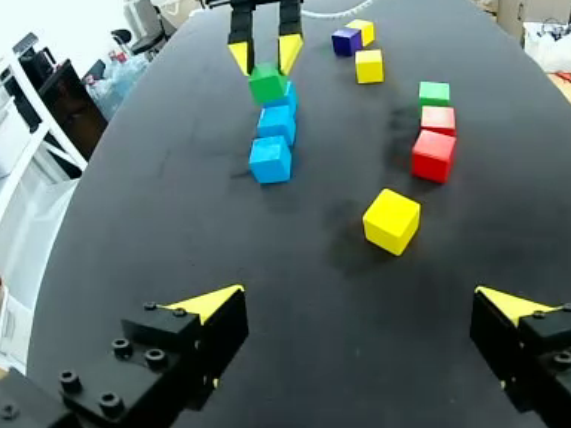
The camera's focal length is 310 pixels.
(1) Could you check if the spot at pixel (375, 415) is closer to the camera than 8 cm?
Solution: no
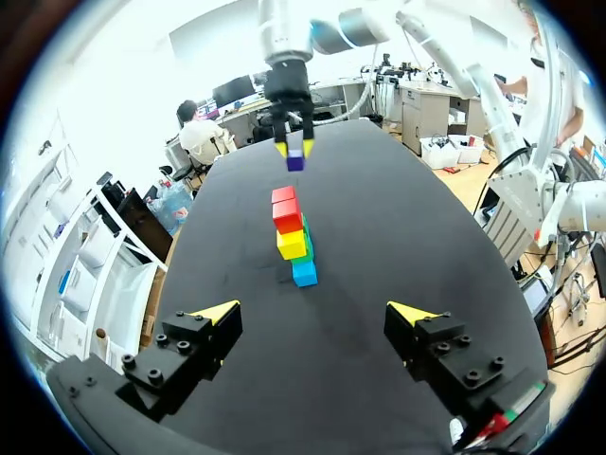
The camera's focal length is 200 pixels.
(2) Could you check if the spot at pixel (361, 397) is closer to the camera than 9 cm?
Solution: no
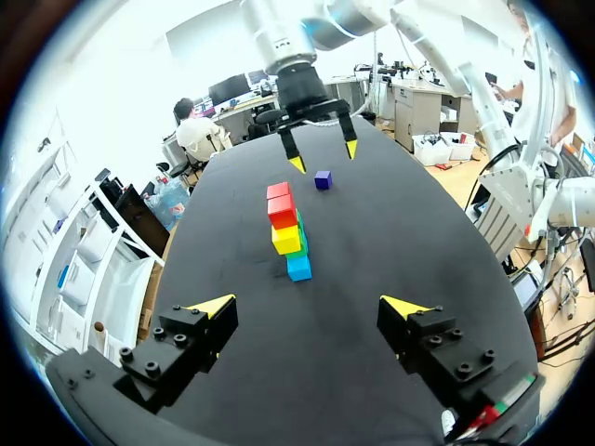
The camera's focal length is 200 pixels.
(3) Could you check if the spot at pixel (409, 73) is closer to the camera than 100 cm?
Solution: no
